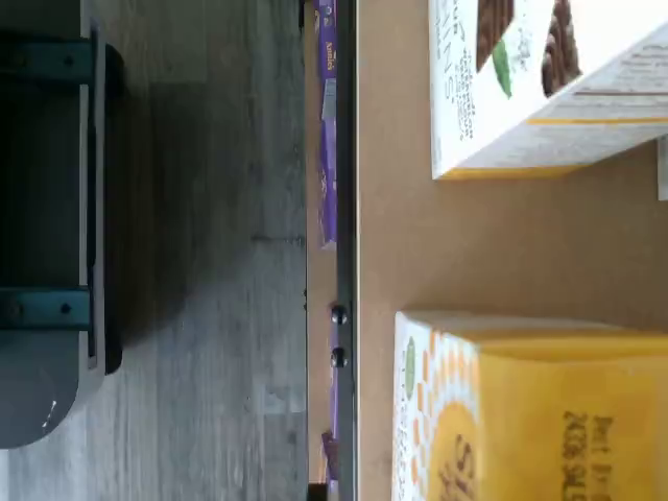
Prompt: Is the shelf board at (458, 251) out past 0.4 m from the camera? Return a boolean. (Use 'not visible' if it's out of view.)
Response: False

